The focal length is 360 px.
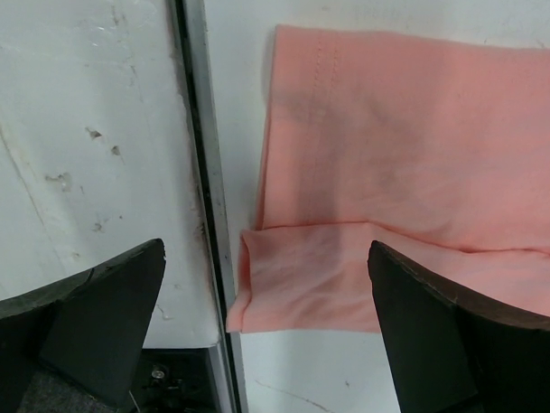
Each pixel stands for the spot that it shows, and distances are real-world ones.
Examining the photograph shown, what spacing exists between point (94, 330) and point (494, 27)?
181 mm

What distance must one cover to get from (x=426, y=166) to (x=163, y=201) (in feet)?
0.458

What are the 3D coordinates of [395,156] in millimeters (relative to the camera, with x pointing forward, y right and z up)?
(178, 61, 25)

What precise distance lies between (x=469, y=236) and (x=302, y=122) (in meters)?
0.125

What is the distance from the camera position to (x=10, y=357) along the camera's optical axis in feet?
0.215

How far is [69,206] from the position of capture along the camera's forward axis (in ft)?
0.635

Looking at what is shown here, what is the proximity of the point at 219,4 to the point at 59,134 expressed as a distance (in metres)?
0.097

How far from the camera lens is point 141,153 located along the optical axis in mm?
174

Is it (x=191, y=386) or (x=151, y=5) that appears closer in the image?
(x=151, y=5)

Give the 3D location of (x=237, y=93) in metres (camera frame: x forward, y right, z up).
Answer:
(0.161, -0.017, 0.051)

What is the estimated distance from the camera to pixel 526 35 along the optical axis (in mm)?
144

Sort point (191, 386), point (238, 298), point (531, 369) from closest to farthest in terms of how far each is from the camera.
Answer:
point (531, 369)
point (238, 298)
point (191, 386)

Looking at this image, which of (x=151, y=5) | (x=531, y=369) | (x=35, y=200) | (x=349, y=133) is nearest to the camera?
(x=531, y=369)

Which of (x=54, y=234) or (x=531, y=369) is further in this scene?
(x=54, y=234)

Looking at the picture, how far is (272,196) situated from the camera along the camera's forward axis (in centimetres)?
19.0

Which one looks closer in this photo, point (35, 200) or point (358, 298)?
point (35, 200)

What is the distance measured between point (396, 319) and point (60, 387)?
0.309 feet

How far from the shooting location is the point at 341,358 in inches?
11.37

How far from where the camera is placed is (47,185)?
0.609 feet

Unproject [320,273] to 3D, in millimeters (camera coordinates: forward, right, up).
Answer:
(226, 29, -43)

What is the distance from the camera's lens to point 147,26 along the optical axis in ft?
0.463

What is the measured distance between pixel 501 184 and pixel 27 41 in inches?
9.20

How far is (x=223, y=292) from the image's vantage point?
0.245m
